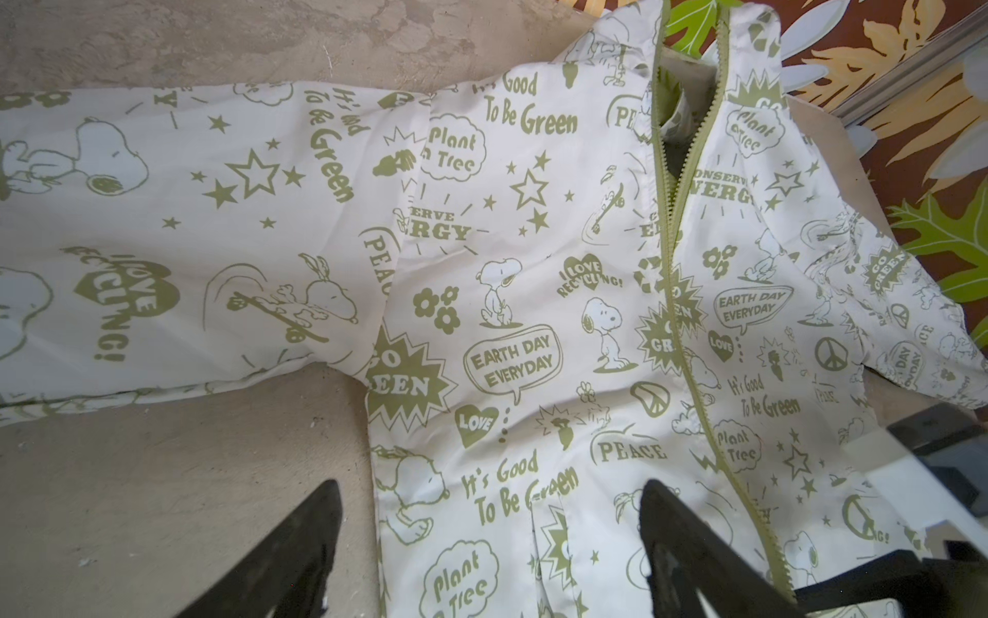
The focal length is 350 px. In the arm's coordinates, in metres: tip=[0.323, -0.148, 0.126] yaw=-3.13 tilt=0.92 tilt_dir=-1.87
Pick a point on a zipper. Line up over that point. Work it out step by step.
Zipper: pixel (670, 222)
Where the gripper would land: (424, 480)
Offset right in the picture ≈ 0.188 m
Offset up in the picture ≈ 0.178 m
Picture right, in the arm's axes = (cos(yaw), sin(yaw)) = (cos(-3.13), sin(-3.13)) = (-1.000, -0.012)
Picture up, in the arm's axes = (-sin(yaw), cos(yaw)) = (0.012, -1.000)
Move = offset right · picture right + offset up · picture up = 0.188 · (-1.000, -0.012) + 0.178 · (0.012, -1.000) = (-0.186, -0.180) m
Target = tip + move = (0.323, -0.148) + (-0.186, -0.180) = (0.137, -0.328) m
Distance to move = √((-0.186)² + (-0.180)²) = 0.259 m
Already lined up (within 0.02 m)? 0.259 ≥ 0.02, so no
